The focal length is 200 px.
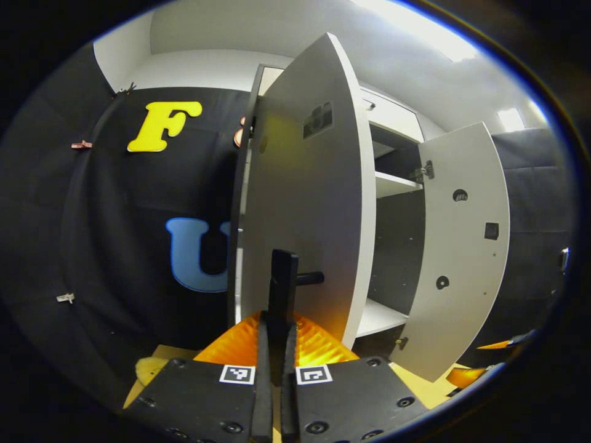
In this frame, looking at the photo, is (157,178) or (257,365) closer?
(257,365)

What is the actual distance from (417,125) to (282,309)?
0.677m

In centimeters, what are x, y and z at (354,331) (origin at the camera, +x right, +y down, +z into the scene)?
(4.4, 8.7, 11.6)

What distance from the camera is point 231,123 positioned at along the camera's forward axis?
26.10 inches

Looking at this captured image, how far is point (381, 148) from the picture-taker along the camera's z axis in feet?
1.913

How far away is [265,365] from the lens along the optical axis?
6.8 centimetres

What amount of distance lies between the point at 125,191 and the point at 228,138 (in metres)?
0.458

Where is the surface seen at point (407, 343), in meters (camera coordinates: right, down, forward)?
(0.362, 0.419, 0.423)

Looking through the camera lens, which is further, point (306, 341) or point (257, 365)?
point (306, 341)

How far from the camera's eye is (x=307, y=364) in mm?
72

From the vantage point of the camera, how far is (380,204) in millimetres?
703

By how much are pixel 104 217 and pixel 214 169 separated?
0.491 meters

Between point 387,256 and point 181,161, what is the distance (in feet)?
2.730

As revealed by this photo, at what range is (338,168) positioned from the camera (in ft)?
0.465

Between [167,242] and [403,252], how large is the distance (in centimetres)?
79.3

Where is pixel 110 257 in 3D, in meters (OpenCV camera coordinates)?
(-0.683, 0.153, 0.481)

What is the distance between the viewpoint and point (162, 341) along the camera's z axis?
528 mm

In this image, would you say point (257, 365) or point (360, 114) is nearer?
point (257, 365)

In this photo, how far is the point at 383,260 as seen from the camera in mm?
660

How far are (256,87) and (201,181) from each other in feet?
1.419

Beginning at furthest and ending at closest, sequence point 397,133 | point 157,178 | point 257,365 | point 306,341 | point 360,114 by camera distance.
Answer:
point 157,178
point 397,133
point 360,114
point 306,341
point 257,365

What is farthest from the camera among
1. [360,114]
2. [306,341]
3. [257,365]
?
[360,114]

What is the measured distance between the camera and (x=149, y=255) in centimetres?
54.7
